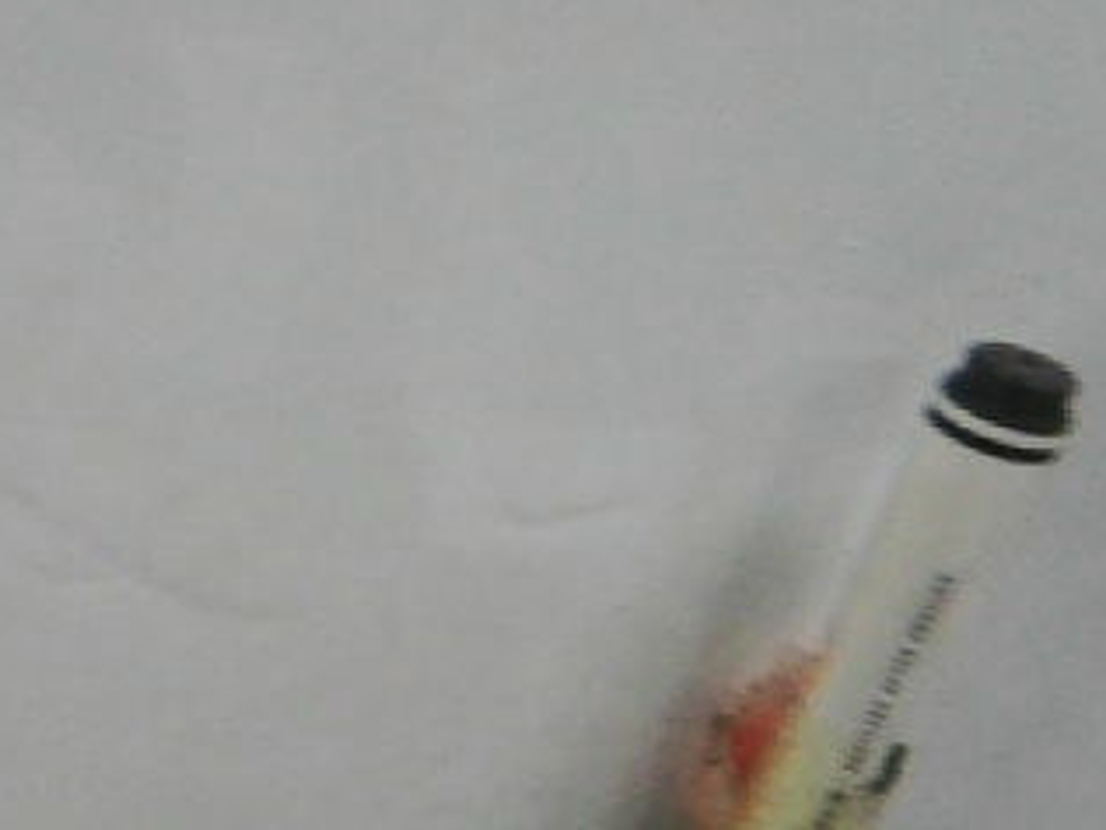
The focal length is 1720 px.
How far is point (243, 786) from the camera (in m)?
0.206
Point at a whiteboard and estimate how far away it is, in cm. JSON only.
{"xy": [96, 400], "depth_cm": 17.1}
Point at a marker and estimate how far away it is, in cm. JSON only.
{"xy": [995, 418], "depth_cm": 19.1}
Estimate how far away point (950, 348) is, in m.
0.209
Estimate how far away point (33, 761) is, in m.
0.192
